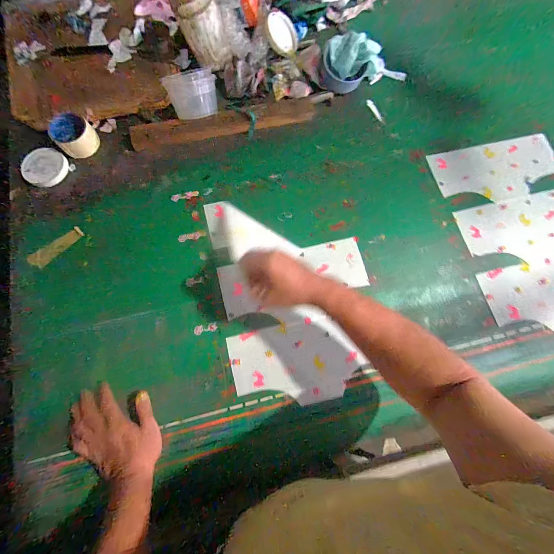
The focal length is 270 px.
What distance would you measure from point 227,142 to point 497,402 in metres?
0.69

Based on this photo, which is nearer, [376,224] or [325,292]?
[325,292]

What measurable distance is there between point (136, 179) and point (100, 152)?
124 millimetres

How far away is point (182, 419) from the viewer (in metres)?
0.48

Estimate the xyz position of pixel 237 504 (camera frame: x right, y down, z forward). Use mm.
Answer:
(-61, 349, 408)

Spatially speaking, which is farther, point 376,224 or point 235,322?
point 376,224

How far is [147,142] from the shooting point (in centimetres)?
62.4

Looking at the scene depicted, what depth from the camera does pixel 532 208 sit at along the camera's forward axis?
0.61 m

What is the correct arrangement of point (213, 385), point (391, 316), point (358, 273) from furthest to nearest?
1. point (358, 273)
2. point (213, 385)
3. point (391, 316)

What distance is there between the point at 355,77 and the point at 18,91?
32.75 inches

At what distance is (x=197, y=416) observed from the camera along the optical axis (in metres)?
0.49

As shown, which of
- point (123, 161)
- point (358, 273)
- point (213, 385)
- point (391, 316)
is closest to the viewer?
point (391, 316)

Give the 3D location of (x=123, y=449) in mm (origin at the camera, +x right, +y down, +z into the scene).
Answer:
(-255, 286, 440)

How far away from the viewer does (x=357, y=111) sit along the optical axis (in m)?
0.69

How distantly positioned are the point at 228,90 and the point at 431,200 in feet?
1.83

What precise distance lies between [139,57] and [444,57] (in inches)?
34.43

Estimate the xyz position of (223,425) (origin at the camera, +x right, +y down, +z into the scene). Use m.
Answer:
(-0.097, 0.267, 0.477)

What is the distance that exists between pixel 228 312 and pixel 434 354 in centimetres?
36.5

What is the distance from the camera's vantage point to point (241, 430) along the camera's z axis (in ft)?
1.55

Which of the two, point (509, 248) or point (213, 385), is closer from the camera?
point (213, 385)

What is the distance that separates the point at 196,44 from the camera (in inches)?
24.01

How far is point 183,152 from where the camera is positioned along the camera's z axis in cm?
62.3

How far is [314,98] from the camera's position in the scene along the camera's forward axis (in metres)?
0.68
